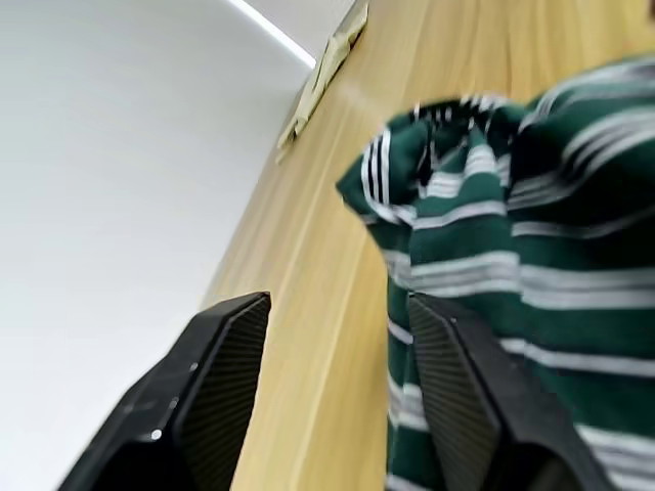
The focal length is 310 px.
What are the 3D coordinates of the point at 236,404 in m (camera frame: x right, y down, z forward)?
(-0.022, 0.033, 0.073)

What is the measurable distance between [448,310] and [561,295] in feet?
0.129

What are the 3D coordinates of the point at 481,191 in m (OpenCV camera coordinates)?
(0.046, -0.022, 0.095)

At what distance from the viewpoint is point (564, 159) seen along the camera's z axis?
0.089 m

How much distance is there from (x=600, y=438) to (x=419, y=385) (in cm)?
4.6

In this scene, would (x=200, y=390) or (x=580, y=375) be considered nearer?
(x=200, y=390)

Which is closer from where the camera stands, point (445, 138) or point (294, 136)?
point (445, 138)

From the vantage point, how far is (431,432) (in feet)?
0.257

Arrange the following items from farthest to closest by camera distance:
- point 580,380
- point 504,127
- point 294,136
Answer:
point 294,136, point 504,127, point 580,380

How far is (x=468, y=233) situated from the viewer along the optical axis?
0.091m

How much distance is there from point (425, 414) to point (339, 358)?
0.117 metres

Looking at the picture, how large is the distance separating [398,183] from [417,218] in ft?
0.066

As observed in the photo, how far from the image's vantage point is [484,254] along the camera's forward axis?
86mm

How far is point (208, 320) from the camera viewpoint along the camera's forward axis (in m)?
0.072

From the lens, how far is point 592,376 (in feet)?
0.272

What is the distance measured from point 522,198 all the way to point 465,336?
6.6cm

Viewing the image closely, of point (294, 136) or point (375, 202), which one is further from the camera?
point (294, 136)

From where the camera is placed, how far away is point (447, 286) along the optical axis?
9.4 cm

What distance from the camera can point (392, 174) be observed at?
0.122 meters

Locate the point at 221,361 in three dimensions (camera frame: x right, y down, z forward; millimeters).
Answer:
(-23, 20, 65)

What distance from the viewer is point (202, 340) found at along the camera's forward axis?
0.216 ft

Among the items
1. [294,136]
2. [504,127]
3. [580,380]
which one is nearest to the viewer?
[580,380]

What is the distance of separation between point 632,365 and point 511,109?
0.089 meters
